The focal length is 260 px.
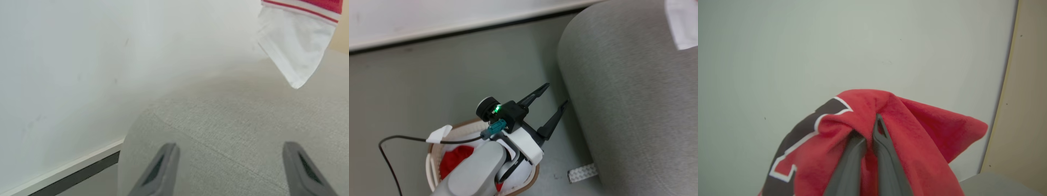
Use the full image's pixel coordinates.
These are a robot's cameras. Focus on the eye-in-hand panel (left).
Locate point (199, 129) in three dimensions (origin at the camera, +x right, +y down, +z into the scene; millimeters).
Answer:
(37, 47, 381)

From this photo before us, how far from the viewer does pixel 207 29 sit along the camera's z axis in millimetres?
863

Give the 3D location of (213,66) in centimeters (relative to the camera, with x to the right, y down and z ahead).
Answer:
(14.9, -12.1, 98.4)

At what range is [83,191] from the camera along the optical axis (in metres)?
0.67

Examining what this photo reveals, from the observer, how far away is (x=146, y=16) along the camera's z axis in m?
0.66

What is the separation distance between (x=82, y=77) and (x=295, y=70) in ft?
1.44

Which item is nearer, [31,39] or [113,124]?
[31,39]

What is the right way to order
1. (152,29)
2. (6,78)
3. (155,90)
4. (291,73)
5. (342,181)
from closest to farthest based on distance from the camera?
1. (342,181)
2. (291,73)
3. (6,78)
4. (152,29)
5. (155,90)

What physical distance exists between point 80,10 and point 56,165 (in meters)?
0.34

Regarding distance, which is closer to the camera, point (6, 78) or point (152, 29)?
point (6, 78)

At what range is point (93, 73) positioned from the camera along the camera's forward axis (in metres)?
0.61

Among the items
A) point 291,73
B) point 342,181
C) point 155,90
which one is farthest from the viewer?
point 155,90

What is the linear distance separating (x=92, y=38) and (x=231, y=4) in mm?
525

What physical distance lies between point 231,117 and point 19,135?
41.1 cm

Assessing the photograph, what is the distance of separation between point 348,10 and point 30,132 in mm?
1455

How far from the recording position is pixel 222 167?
1.108ft

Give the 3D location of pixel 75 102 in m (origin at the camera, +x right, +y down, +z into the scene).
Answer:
(-0.210, 0.011, 0.607)

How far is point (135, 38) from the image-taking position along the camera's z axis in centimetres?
66.2

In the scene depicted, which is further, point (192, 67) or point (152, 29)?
point (192, 67)

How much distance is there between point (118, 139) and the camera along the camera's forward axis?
754 mm

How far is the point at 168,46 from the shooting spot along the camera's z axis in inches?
29.87

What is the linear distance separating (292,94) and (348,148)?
159 mm

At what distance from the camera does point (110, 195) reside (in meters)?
0.67
